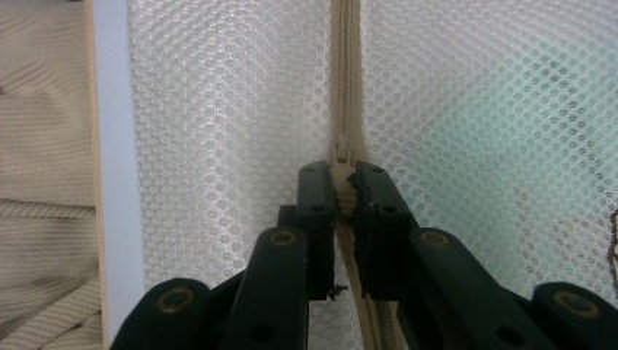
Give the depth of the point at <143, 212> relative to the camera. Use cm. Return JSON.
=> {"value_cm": 12.2}
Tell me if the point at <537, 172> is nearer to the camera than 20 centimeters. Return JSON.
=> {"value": true}
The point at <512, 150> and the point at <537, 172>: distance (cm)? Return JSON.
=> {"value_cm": 1.3}
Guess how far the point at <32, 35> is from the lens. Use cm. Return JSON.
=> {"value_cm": 17.2}
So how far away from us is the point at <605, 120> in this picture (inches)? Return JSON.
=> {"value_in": 5.0}
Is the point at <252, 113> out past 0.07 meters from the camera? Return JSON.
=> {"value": true}
